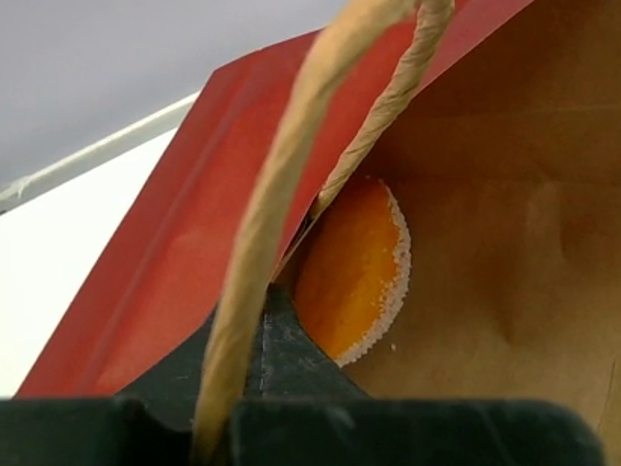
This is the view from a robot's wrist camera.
Pick the nearer of pixel (262, 382) and pixel (618, 238).
Answer: pixel (262, 382)
What's the depth to pixel (73, 76)?
Answer: 50.4 cm
What is the depth value of pixel (274, 29)?
Answer: 52.1 cm
Report the depth value at pixel (9, 211).
Answer: 54.2 cm
between pixel (82, 40) and pixel (117, 422) which is further from camera
Answer: pixel (82, 40)
If you measured straight from pixel (274, 29) to pixel (73, 76) with a ruler, what would you get?
Answer: 18.1 cm
Pixel (262, 382) and pixel (117, 422): distance?
Answer: 4.9 cm
